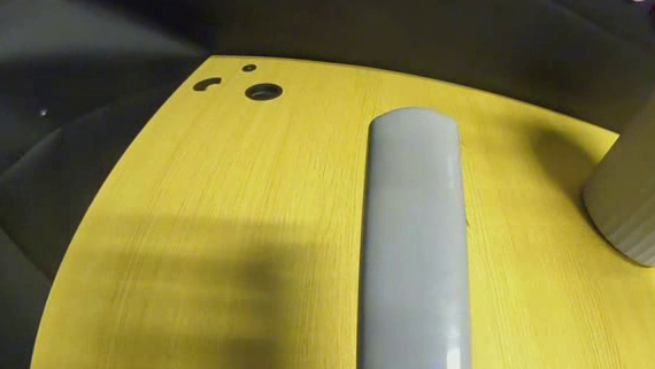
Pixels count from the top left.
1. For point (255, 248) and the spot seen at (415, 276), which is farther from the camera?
point (255, 248)
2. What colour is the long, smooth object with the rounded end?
It is grey.
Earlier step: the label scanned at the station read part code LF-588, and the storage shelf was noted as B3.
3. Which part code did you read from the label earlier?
The part code I read was LF-588.
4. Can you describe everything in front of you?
I see a yellow wood-grain tabletop with a curved edge, against a dark background. A long, smooth grey object with a rounded end extends up from the bottom, and part of a ribbed greyish object shows at the right. Near the far left corner are three small dark shapes: a ring, a curved piece and a small round one.
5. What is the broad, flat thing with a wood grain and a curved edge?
It is a tabletop.
